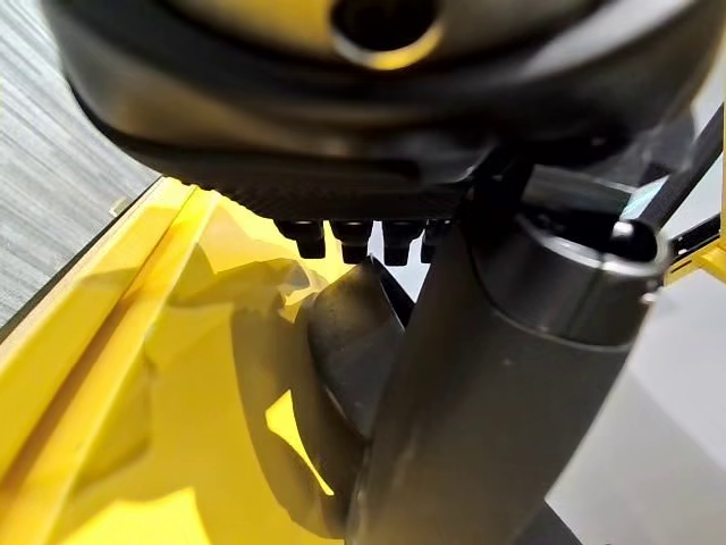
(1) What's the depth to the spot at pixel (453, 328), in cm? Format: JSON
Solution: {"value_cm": 6.1}
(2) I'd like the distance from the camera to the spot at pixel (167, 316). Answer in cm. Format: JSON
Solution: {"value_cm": 10.4}
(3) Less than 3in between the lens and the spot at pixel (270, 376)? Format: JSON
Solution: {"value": false}
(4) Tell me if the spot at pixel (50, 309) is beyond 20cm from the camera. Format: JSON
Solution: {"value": false}
